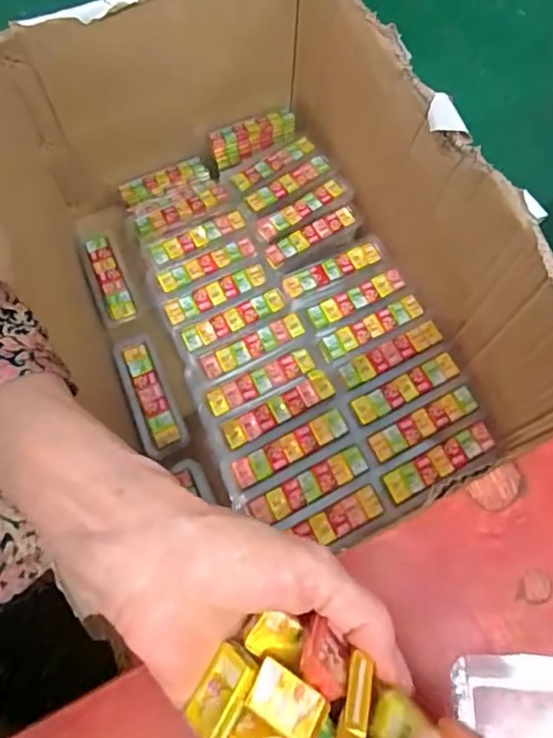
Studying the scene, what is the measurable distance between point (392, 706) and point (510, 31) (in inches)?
69.11

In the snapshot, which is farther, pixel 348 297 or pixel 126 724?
pixel 348 297

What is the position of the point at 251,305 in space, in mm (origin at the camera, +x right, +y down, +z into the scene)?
(-28, -83, 626)

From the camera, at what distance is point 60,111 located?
1.782 ft

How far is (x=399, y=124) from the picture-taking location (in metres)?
0.530

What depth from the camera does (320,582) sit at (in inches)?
8.96

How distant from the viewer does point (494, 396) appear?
0.560m

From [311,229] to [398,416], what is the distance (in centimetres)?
24.6

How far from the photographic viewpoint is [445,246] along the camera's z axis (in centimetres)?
56.9

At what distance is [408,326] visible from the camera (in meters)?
0.609

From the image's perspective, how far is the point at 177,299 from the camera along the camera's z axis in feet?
2.039

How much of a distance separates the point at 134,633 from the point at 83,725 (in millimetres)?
82

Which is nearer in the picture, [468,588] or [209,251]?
[468,588]

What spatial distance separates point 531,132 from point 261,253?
130.1 cm

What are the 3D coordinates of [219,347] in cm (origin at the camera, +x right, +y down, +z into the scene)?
(-6.2, -3.5, 61.0)

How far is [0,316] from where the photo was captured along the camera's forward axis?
0.983ft

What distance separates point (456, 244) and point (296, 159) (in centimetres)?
25.7

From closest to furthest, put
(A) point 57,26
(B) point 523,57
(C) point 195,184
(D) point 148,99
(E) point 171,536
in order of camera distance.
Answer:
(E) point 171,536 < (A) point 57,26 < (D) point 148,99 < (C) point 195,184 < (B) point 523,57

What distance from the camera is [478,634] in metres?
0.278

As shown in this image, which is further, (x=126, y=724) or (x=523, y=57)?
(x=523, y=57)

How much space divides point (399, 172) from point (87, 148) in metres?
0.370

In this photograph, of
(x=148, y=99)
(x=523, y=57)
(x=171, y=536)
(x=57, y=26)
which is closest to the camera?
(x=171, y=536)

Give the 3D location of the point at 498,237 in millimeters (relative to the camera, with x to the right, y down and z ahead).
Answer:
(198, -122, 462)
